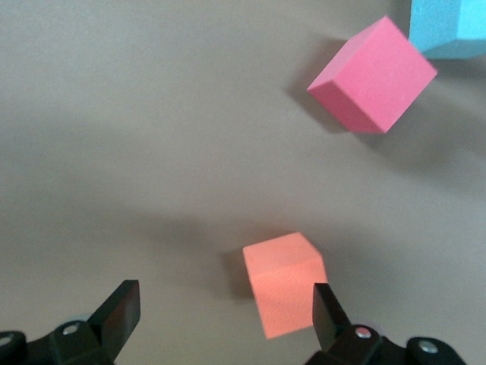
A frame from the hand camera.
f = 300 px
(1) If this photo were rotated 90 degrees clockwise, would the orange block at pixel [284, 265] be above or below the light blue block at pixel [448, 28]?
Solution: above
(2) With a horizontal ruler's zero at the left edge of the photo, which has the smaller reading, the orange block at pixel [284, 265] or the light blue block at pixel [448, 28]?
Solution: the orange block
